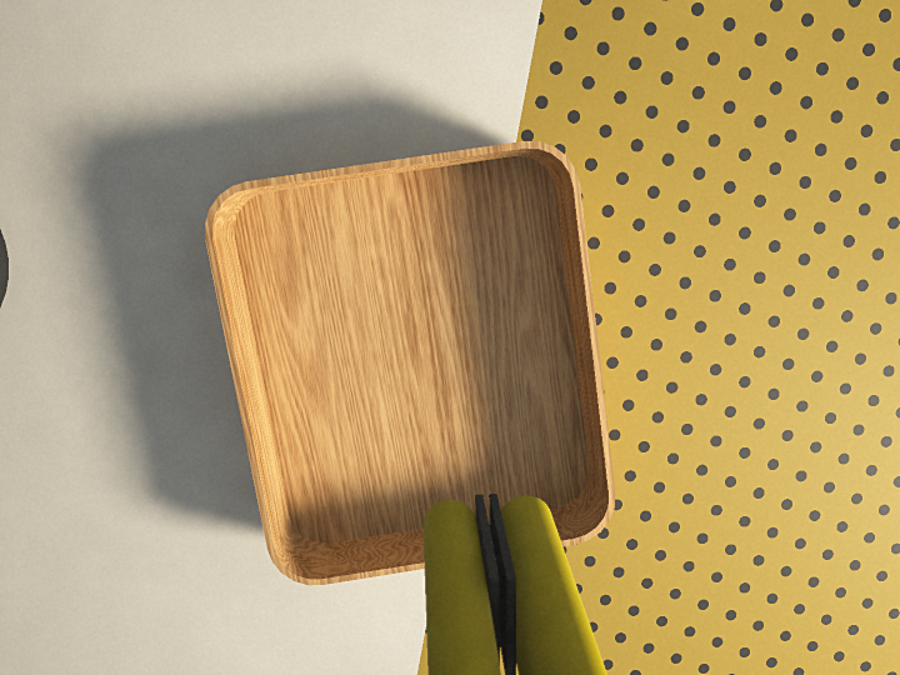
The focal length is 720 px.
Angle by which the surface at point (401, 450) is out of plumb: 90 degrees
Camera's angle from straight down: 10 degrees
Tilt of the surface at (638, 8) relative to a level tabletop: 0 degrees
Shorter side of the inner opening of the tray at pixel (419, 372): 6in
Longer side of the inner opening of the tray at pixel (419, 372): 7in
